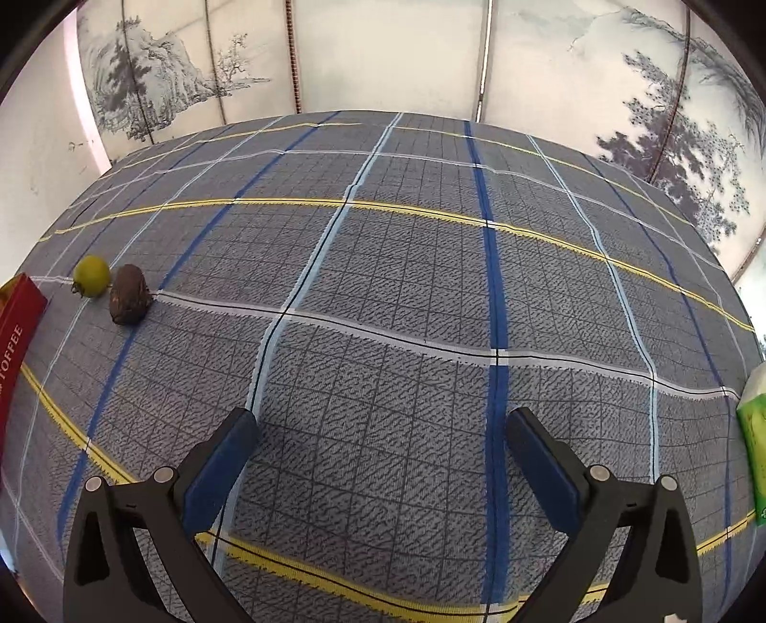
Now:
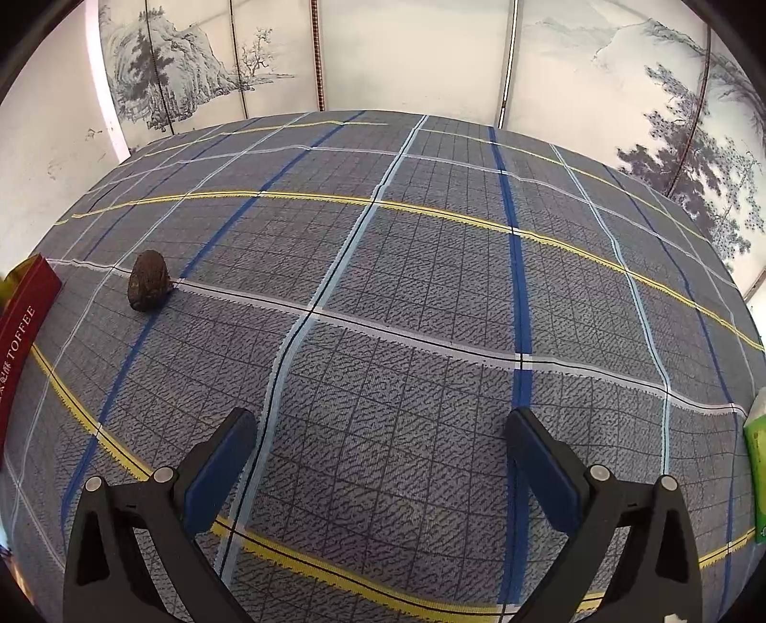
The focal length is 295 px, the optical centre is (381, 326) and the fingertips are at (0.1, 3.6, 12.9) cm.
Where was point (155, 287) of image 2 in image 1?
[135, 301]
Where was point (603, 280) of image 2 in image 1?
[582, 269]
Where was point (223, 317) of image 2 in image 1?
[201, 329]
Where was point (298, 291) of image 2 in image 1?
[272, 296]
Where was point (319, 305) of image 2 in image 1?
[292, 307]
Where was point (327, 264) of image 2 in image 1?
[300, 268]
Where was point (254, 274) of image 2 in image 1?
[230, 282]
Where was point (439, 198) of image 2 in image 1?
[412, 194]
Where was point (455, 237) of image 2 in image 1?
[428, 234]
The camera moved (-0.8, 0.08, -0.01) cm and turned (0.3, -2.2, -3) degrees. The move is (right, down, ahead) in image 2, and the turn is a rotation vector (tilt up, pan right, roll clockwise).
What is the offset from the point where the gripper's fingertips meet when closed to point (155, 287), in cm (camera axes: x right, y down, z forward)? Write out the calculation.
Same point in image 1: (135, 301)
Lens distortion: too large to triangulate
Depth: about 13.6 cm
Right of the camera: about -13.4 cm
Down from the camera: about -2.3 cm
Offset = (right, down, depth) - fingertips = (-13.4, -2.3, 13.6) - (0.1, 3.6, 12.9) = (-13.5, -5.9, 0.7) cm
If I closed now, would that point be between the fingertips? no
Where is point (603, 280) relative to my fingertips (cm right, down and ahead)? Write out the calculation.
Same point in image 1: (582, 269)
Lens distortion: too large to triangulate
Depth: about 16.3 cm
Right of the camera: about 15.7 cm
Down from the camera: about -3.2 cm
Offset = (right, down, depth) - fingertips = (15.7, -3.2, 16.3) - (0.1, 3.6, 12.9) = (15.6, -6.8, 3.4) cm
If I closed now, would that point be between the fingertips? no
